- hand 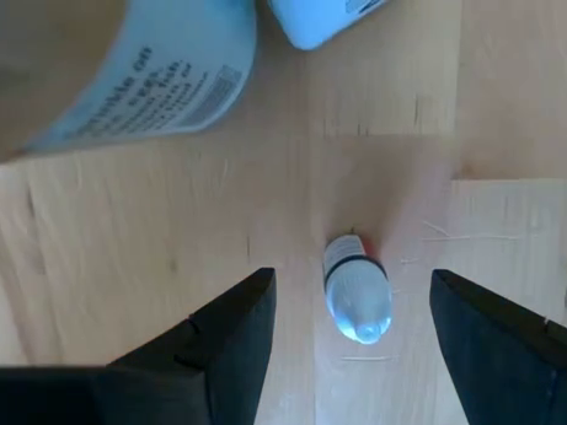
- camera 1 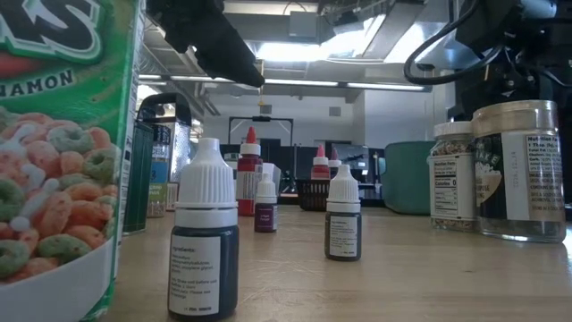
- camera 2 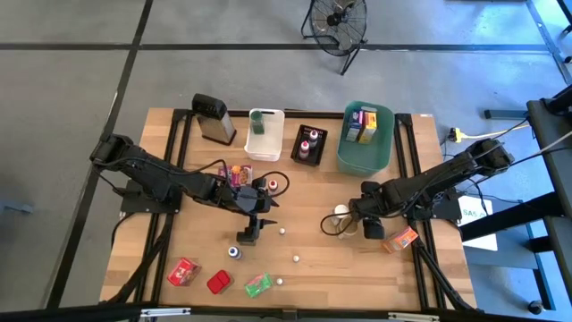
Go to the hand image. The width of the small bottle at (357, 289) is 1.8 cm.
